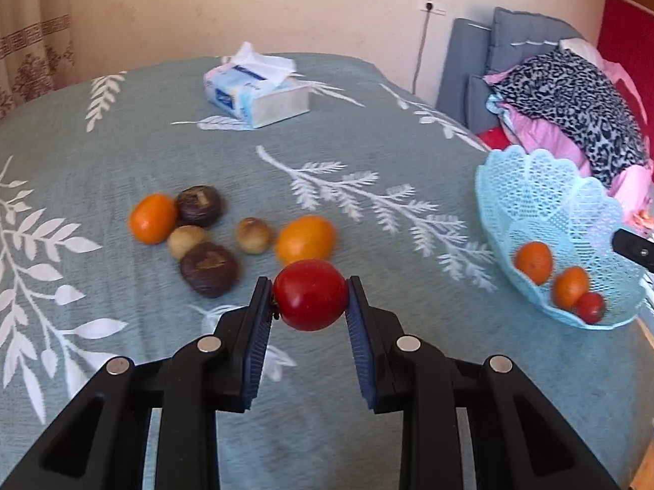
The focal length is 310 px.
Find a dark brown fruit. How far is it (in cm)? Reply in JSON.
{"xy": [210, 268], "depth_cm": 19.0}
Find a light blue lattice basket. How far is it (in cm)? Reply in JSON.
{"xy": [536, 195], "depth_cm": 27.8}
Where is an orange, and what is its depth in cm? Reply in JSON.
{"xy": [154, 218], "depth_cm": 21.3}
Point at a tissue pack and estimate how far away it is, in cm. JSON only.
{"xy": [251, 87], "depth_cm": 34.7}
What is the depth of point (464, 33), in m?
1.240
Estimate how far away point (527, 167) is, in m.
0.278
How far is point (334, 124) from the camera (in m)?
0.389
